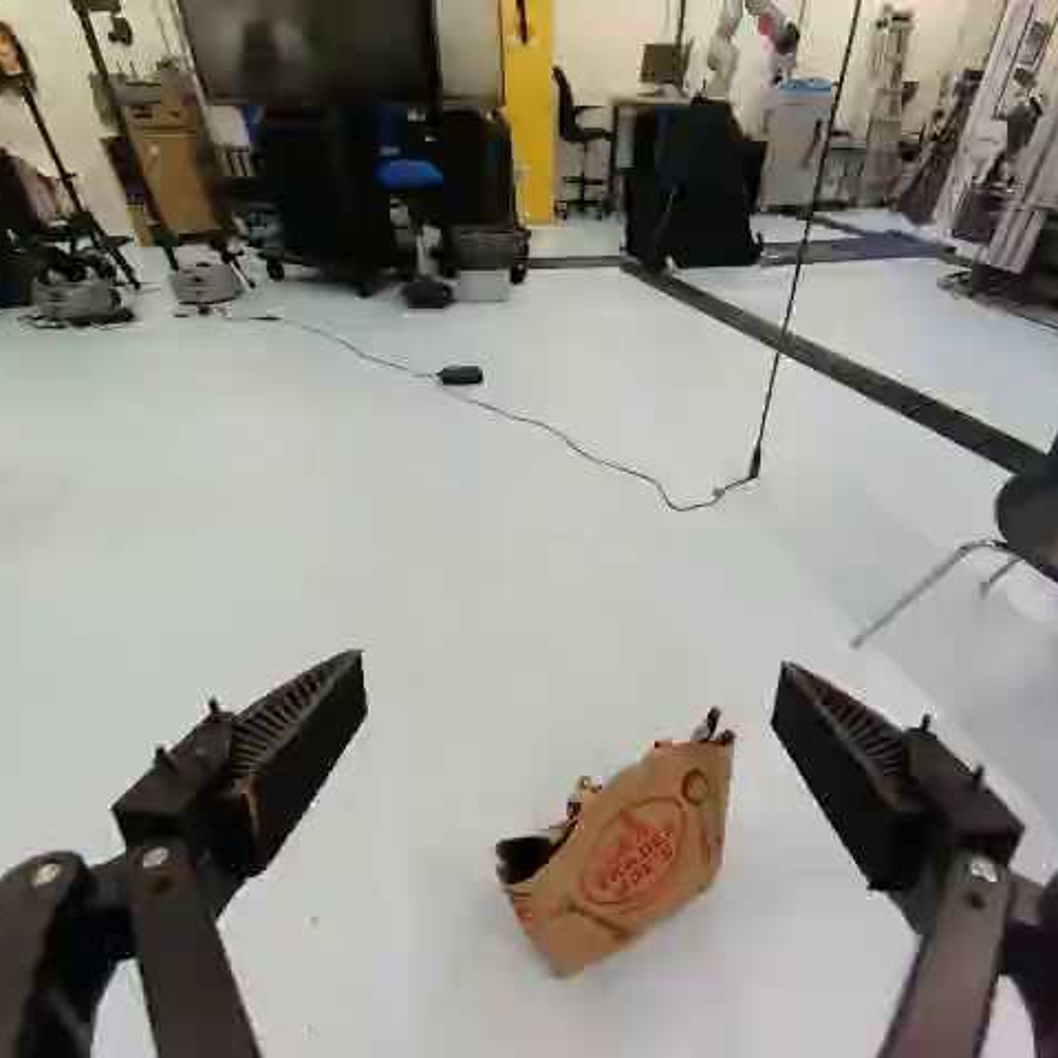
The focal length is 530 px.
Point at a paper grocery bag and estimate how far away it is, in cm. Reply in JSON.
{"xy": [640, 843], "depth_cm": 75.3}
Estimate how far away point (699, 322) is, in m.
3.305
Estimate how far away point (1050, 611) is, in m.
1.406
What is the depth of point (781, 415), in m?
2.310
